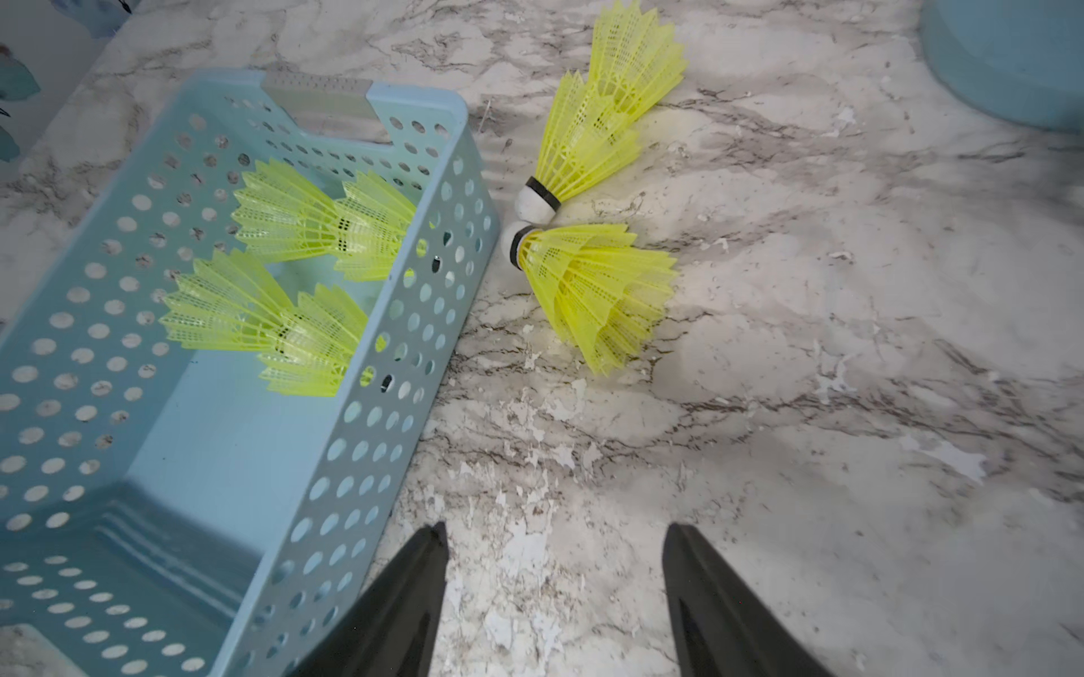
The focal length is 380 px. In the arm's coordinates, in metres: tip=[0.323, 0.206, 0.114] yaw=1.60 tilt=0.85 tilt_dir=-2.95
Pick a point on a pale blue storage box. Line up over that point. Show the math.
Pale blue storage box: pixel (197, 497)
Spot straight below the gripper: (584, 524)
Gap right in the image ≈ -0.238 m
Gap up in the image ≈ 0.010 m
Image right, in the arm's axes = (cos(yaw), sin(yaw)) = (cos(1.60), sin(1.60)) = (-0.029, 1.000)
Image up, in the arm's axes = (-sin(yaw), cos(yaw)) = (-1.000, -0.029)
Move = gap right · image right + gap up · image up = -0.238 · (-0.029, 1.000) + 0.010 · (-1.000, -0.029) = (-0.003, -0.238) m
Goal = tip + move = (0.323, 0.206) + (-0.003, -0.238) = (0.320, -0.032) m
Length of the move = √((-0.003)² + (-0.238)²) = 0.238 m
Lined up before moving (within 0.02 m)? 0.238 ≥ 0.02, so no
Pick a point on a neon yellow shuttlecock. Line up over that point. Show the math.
Neon yellow shuttlecock: pixel (227, 304)
Spot straight below the gripper: (584, 524)
Gap right in the image ≈ -0.200 m
Gap up in the image ≈ 0.108 m
Image right, in the arm's axes = (cos(yaw), sin(yaw)) = (cos(1.60), sin(1.60)) = (-0.029, 1.000)
Image up, in the arm's axes = (-sin(yaw), cos(yaw)) = (-1.000, -0.029)
Move = gap right · image right + gap up · image up = -0.200 · (-0.029, 1.000) + 0.108 · (-1.000, -0.029) = (-0.102, -0.203) m
Goal = tip + move = (0.323, 0.206) + (-0.102, -0.203) = (0.221, 0.003) m
Length of the move = √((-0.102)² + (-0.203)²) = 0.227 m
Lined up before moving (within 0.02 m)? 0.227 ≥ 0.02, so no
